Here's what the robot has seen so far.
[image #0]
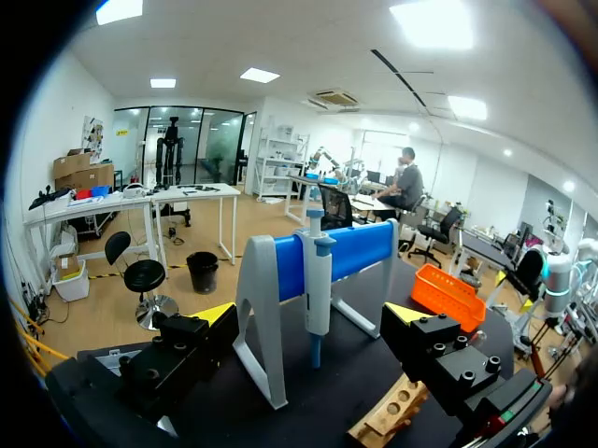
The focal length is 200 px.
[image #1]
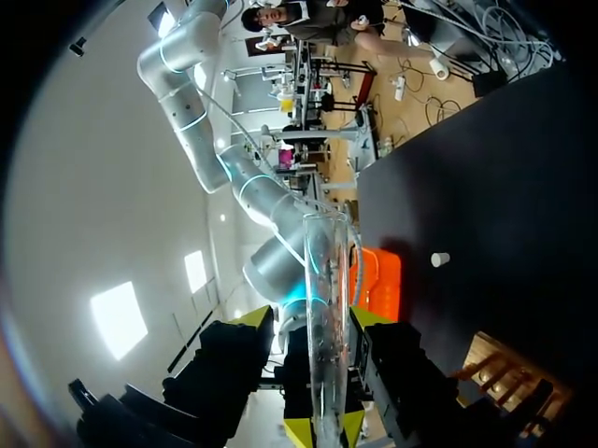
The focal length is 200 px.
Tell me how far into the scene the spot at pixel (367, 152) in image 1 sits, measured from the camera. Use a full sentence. The spot at pixel (367, 152) in image 1 lies at roughly 197 centimeters from the camera.
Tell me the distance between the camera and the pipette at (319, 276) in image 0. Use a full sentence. The distance between the lens and the pipette at (319, 276) in image 0 is 20 centimeters.
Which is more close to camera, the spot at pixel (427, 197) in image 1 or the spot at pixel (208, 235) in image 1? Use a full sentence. When the spot at pixel (427, 197) in image 1 and the spot at pixel (208, 235) in image 1 are compared by distance to the camera, the closer is the spot at pixel (427, 197) in image 1.
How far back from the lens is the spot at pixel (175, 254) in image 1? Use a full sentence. Measured from the camera, the spot at pixel (175, 254) in image 1 is 230 centimeters away.
